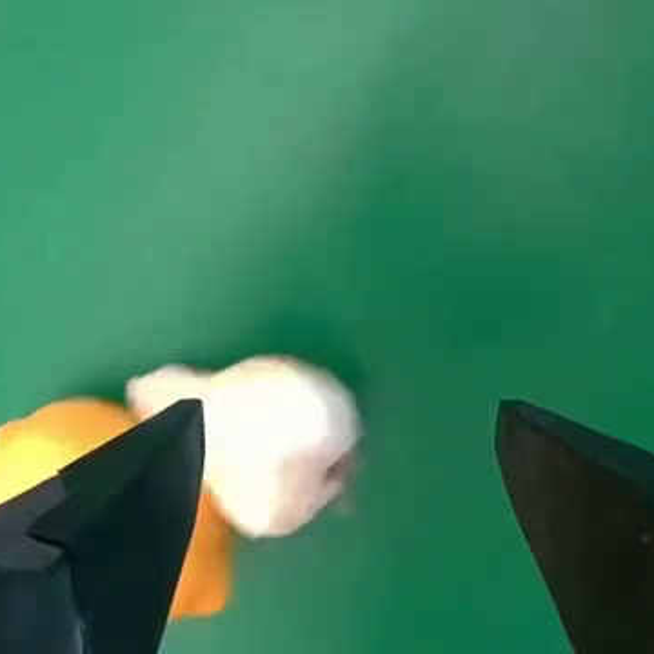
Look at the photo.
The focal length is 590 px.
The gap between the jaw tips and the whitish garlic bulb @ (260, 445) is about 41 mm.
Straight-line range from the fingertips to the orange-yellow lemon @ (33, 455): 90 mm.
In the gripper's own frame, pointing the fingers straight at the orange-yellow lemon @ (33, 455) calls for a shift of 79 mm to the left and 25 mm down.
